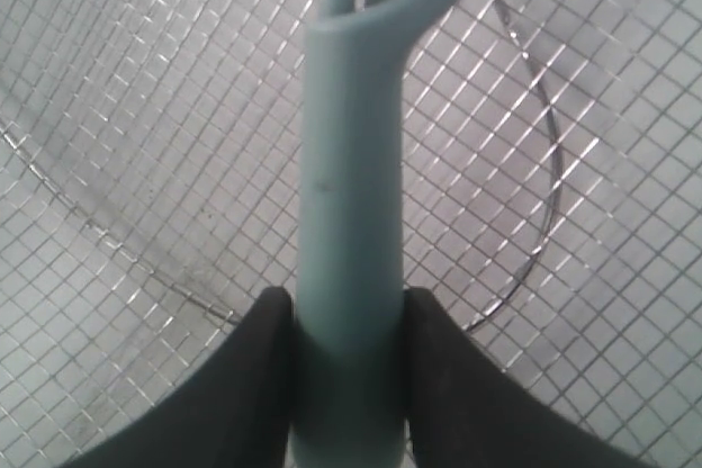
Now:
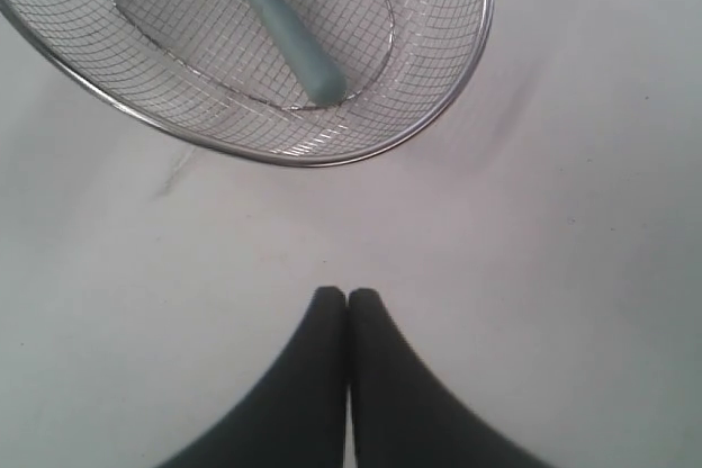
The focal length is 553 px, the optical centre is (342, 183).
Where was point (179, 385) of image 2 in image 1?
out of view
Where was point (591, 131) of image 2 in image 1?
out of view
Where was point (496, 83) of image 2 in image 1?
out of view
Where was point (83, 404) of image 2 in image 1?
out of view
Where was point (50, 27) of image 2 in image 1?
out of view
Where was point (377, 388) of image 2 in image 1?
on the gripper
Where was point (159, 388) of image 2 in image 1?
out of view
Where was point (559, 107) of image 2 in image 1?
out of view
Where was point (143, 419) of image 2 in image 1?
out of view
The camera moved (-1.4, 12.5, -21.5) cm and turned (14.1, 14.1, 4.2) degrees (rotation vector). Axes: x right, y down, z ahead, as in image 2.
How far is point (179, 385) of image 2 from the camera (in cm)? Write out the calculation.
In image 1: out of view, so can't triangulate
Estimated depth ≈ 33.1 cm
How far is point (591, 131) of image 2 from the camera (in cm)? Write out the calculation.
In image 1: out of view, so can't triangulate
Estimated depth ≈ 34.5 cm
